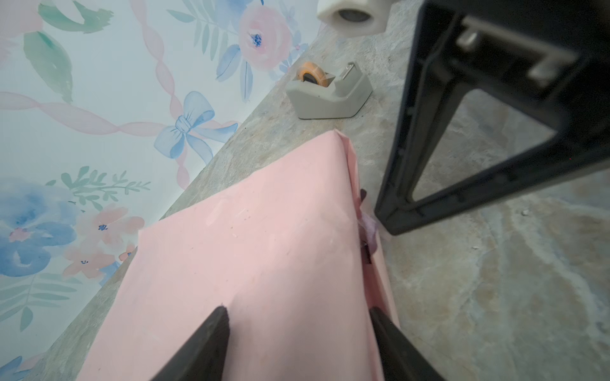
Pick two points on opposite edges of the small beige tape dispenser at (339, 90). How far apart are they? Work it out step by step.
Real size ≈ 12.1 cm
Endpoints: (285, 90), (372, 90)
Size in pixels = 372 − 285 = 87 px
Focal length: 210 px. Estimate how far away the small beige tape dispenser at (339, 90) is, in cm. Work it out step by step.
Distance = focal length × real size / size in pixels = 210 × 12.1 / 87 = 29.2 cm
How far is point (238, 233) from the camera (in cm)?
13.6
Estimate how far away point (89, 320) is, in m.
0.35
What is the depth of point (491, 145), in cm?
15.8
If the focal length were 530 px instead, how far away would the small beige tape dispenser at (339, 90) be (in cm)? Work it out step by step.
Distance = focal length × real size / size in pixels = 530 × 12.1 / 87 = 73.7 cm
